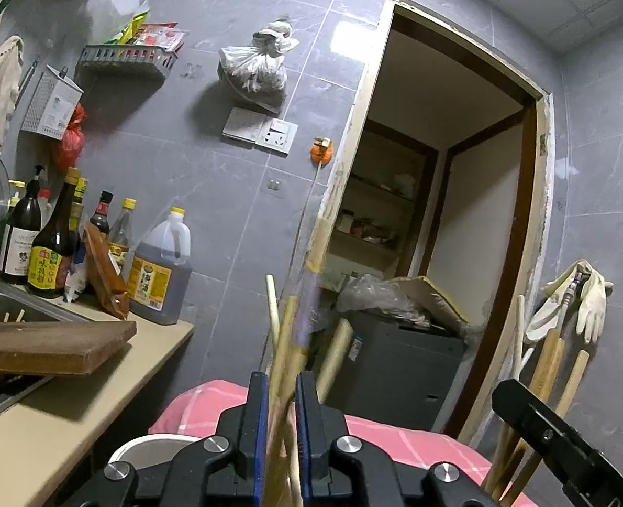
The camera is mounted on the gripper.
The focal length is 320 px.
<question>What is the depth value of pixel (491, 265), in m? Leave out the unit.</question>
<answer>1.34</answer>
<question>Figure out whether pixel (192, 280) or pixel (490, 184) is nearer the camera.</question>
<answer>pixel (192, 280)</answer>
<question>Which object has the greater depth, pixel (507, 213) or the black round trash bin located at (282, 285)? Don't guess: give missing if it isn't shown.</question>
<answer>missing</answer>
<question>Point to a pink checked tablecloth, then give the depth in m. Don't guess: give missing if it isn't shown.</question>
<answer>(423, 444), 0.41 m</answer>
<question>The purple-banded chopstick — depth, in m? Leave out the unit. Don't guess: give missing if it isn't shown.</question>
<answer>0.15</answer>
